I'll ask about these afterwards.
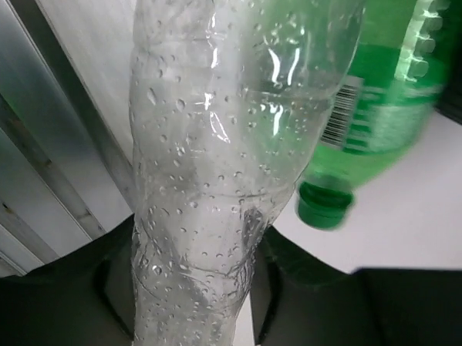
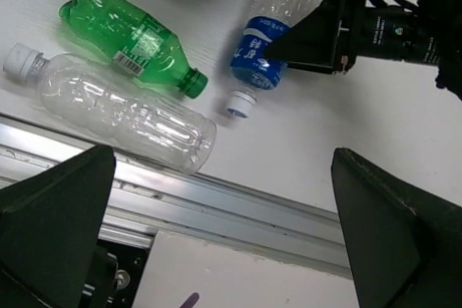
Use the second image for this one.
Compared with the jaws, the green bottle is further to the left in the image.
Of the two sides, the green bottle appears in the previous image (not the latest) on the right.
